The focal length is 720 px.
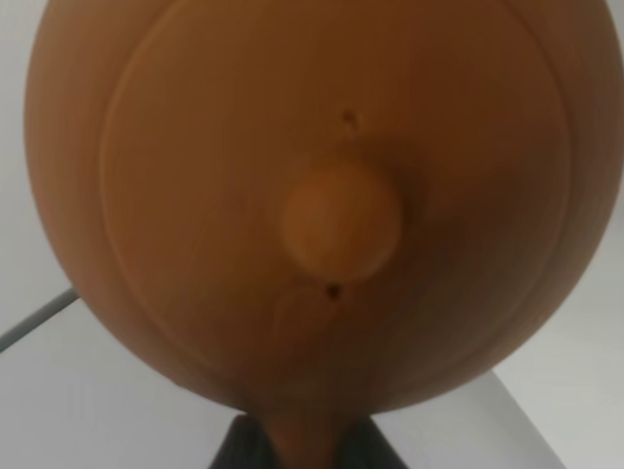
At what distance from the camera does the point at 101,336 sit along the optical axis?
262 mm

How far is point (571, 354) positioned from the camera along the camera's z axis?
264 mm

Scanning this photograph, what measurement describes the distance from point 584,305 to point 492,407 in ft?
0.315

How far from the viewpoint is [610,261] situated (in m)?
0.218

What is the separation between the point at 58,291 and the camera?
25.3cm

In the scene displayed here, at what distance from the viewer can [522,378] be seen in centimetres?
30.2

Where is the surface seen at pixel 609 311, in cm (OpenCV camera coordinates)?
(9.5, 2.5, 23.3)

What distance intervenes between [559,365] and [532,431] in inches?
2.54

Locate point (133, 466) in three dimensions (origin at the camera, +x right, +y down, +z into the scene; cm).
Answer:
(-6.7, 8.7, 26.9)

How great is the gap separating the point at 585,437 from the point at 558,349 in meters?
0.052

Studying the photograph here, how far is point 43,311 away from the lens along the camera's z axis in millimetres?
251

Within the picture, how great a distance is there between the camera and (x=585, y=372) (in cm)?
26.5

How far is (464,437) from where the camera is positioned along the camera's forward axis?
1.052 ft

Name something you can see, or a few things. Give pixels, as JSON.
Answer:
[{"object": "teapot", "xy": [323, 178]}]

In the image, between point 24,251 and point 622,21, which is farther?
point 24,251
